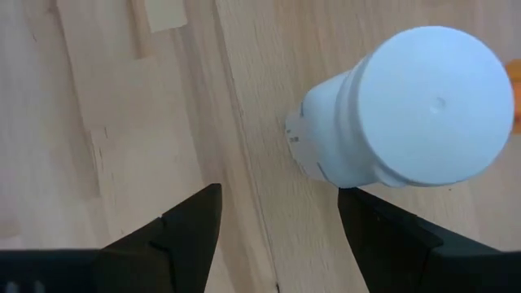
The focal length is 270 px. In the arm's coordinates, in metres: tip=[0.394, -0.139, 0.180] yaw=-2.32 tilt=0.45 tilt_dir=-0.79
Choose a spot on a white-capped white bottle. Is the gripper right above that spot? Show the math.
White-capped white bottle: at (423, 115)
Where the gripper would land: (277, 188)
Error right in the image ≈ 0.030 m
Error up in the image ≈ 0.022 m
Image right, in the arm's axes = (cos(yaw), sin(yaw)) = (cos(-2.32), sin(-2.32)) = (-0.681, -0.732)
Image up, in the arm's axes = (-sin(yaw), cos(yaw)) = (0.732, -0.681)
Move = error right × image right + error up × image up = 0.030 × (-0.681, -0.732) + 0.022 × (0.732, -0.681) = (-0.004, -0.037) m
Target = tip + move = (0.394, -0.139) + (-0.004, -0.037) = (0.390, -0.176) m
Distance to move = √((-0.004)² + (-0.037)²) = 0.037 m
Lined up (within 0.02 m)? 0.037 ≥ 0.02, so no
